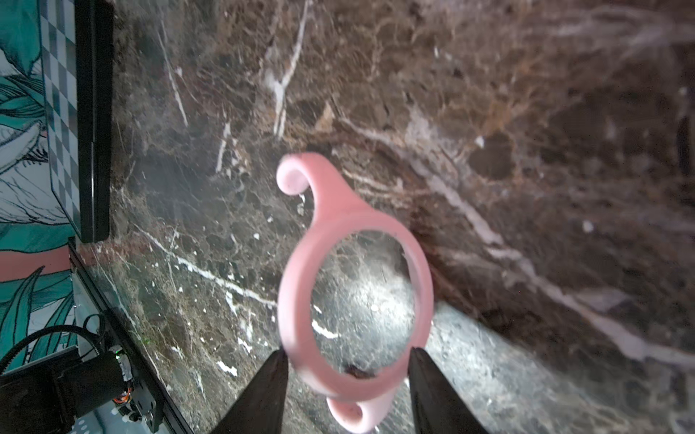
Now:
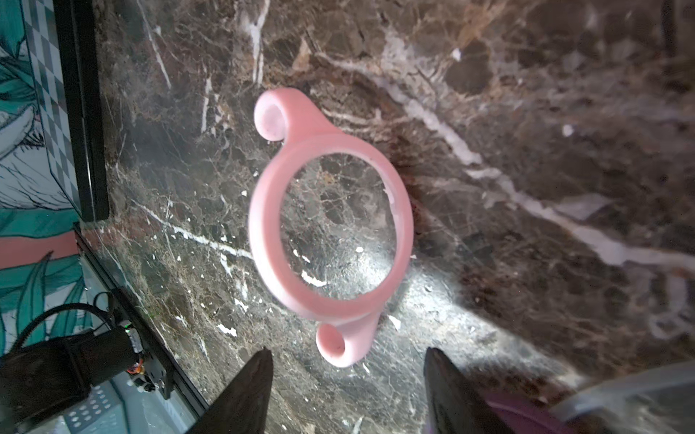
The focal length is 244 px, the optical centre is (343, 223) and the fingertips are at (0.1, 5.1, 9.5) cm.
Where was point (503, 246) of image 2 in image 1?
[522, 325]
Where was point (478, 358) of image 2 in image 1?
[494, 431]
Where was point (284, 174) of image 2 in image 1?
[318, 252]
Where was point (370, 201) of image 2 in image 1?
[387, 263]
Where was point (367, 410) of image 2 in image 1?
out of view
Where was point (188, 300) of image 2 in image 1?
[187, 332]
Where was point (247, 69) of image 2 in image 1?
[268, 122]
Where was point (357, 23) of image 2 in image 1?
[383, 98]
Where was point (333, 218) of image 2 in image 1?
[348, 273]
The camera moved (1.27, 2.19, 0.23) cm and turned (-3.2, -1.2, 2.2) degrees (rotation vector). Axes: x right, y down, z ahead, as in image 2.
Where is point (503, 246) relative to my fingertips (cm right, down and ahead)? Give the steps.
Match in image 1: (522, 325)
Lens distortion: small, but non-square pixels can throw off triangulation
Depth by eye ≈ 9.7 cm
Right of the camera = (x - centre x) · depth / focal length = (503 - 343) · 9.7 / 244 = 6.4 cm
Down from the camera = (y - centre y) · depth / focal length = (246 - 223) · 9.7 / 244 = 0.9 cm
Offset = (right, down, depth) - fingertips = (6.4, 0.9, 9.7) - (0.1, 5.1, 9.5) = (6.3, -4.2, 0.2) cm
Between the fingers? no
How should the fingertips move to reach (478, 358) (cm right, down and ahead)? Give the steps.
Match in image 1: (494, 431)
Lens distortion: small, but non-square pixels can throw off triangulation
Depth by eye ≈ 11.1 cm
Right of the camera ≈ 6.1 cm
Down from the camera ≈ 5.8 cm
Offset = (right, down, depth) - fingertips = (6.1, 5.8, 11.1) - (0.1, 5.1, 9.5) = (6.0, 0.7, 1.6) cm
Between the fingers? no
